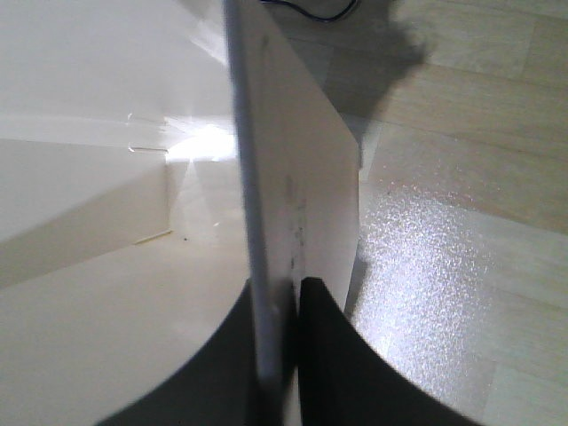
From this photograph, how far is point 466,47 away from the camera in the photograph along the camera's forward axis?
31.79 inches

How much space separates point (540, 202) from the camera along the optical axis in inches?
29.94

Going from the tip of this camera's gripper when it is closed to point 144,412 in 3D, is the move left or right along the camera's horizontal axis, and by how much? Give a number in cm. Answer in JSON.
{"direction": "left", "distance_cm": 1.9}

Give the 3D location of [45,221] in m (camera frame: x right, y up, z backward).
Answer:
(-0.206, -0.019, -0.377)

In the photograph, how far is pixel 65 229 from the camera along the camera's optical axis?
394 millimetres

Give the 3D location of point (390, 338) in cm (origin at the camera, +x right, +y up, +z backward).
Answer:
(18.5, -25.0, -78.8)

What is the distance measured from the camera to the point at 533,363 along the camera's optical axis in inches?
29.18

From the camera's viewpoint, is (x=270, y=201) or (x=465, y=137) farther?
(x=465, y=137)

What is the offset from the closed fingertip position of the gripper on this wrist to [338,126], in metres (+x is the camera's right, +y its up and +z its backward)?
(0.032, 0.075, -0.152)

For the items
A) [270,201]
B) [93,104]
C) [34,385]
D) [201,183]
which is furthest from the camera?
[201,183]

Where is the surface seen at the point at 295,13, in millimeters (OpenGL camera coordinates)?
(18, 366, -873)

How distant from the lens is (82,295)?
1.200 feet

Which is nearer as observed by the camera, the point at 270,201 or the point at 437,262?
the point at 270,201

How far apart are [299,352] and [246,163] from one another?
0.134 ft

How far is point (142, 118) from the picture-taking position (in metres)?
0.42

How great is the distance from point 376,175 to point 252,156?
0.74 metres

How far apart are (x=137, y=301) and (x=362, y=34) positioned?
673 mm

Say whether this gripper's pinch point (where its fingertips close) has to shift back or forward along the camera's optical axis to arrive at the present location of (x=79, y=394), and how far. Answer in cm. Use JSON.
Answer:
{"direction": "forward", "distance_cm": 12.2}

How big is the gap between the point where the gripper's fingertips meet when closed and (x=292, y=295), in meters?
0.01

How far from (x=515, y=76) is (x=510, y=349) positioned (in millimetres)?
473

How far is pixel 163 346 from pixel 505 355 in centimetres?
66.1

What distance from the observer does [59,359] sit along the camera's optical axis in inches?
10.67

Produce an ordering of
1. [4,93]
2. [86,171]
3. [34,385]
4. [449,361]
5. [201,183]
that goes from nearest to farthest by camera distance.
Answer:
[34,385] → [4,93] → [86,171] → [201,183] → [449,361]

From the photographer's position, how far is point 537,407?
73.4cm

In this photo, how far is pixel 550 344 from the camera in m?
0.74

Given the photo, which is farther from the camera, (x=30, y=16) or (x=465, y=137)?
(x=465, y=137)

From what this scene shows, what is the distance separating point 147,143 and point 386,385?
46.0cm
